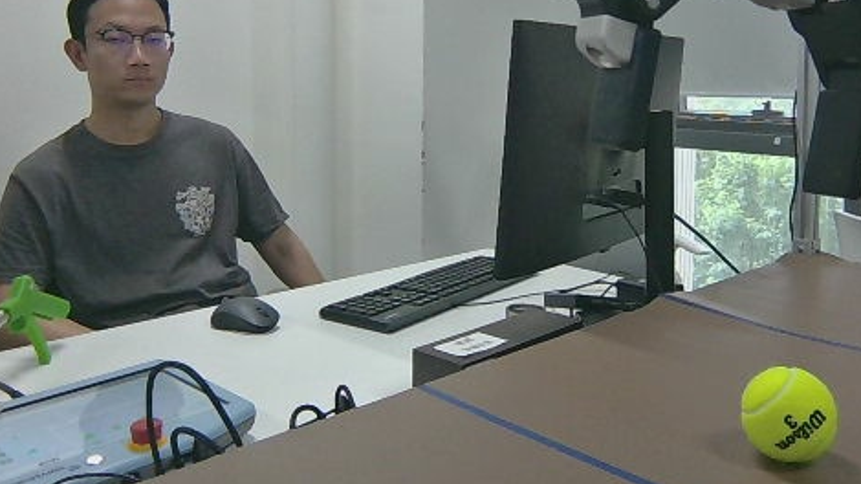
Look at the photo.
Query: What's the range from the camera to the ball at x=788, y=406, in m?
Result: 0.616 meters
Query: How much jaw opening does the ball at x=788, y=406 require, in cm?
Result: 6.6 centimeters
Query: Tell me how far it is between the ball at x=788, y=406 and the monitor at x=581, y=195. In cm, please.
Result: 55.7 centimeters
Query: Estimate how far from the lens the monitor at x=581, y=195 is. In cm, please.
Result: 115.4 centimeters
